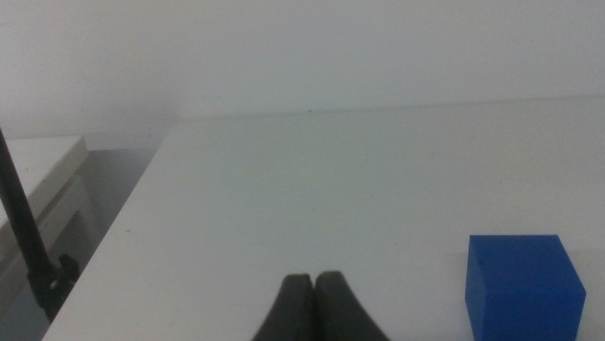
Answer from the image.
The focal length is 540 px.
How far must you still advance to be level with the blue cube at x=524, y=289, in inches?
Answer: about 5.5in
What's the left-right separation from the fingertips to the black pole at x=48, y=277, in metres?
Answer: left: 0.223m
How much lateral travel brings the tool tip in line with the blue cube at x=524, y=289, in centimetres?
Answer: right: 11.2cm
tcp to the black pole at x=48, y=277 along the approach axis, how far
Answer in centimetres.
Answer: about 30.5cm
